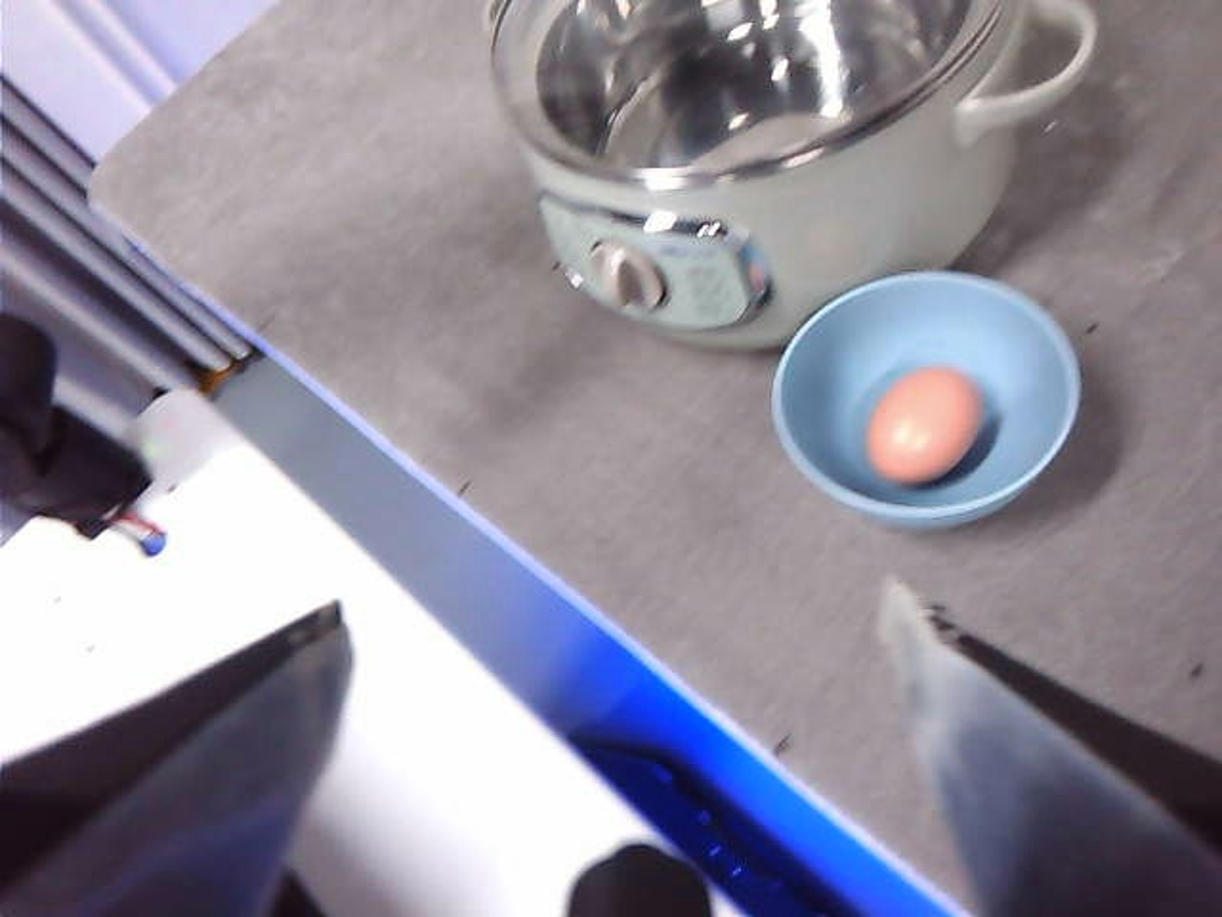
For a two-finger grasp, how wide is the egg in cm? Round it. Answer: 4
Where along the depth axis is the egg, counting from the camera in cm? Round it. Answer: 37
